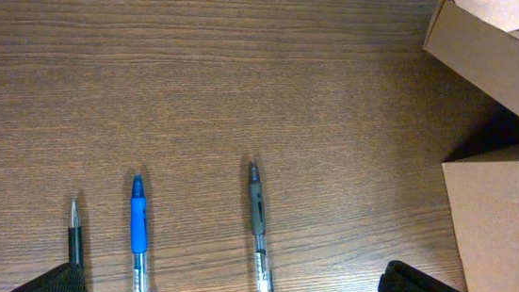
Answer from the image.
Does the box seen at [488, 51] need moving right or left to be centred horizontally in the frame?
Left.

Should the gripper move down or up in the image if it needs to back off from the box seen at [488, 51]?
Down.

